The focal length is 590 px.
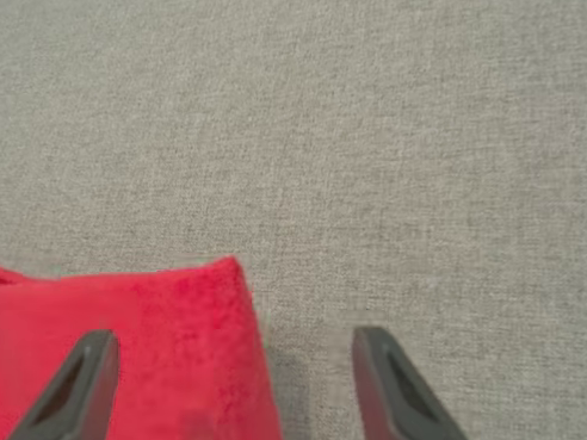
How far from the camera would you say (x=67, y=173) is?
0.856 feet

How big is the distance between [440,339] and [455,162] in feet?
0.21

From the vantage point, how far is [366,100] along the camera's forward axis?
23.7cm

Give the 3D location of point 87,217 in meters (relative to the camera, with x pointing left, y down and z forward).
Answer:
(0.087, -0.002, 0.242)

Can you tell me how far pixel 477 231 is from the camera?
0.639ft

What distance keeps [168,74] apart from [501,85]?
5.61 inches

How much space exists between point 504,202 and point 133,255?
0.13m

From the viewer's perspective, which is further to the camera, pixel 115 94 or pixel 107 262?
pixel 115 94

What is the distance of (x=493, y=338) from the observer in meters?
0.18

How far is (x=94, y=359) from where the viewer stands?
9.2cm

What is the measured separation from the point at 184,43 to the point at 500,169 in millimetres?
161

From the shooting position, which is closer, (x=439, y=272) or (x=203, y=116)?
(x=439, y=272)

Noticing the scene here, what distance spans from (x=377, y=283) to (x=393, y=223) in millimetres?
22

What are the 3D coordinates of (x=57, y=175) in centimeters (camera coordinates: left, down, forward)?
(10.8, -2.1, 26.2)

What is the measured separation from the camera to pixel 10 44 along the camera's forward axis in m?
0.34

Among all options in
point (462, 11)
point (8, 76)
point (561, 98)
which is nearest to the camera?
point (561, 98)

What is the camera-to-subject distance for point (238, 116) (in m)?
0.25

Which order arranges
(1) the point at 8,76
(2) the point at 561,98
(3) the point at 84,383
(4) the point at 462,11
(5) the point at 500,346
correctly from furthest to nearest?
(1) the point at 8,76
(4) the point at 462,11
(2) the point at 561,98
(5) the point at 500,346
(3) the point at 84,383

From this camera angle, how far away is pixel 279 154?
23.3 cm

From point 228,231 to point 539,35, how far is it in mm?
133

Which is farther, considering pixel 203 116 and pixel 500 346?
pixel 203 116

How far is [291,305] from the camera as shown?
19.7 centimetres

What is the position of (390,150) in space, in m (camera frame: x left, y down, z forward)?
(-0.034, -0.024, 0.221)
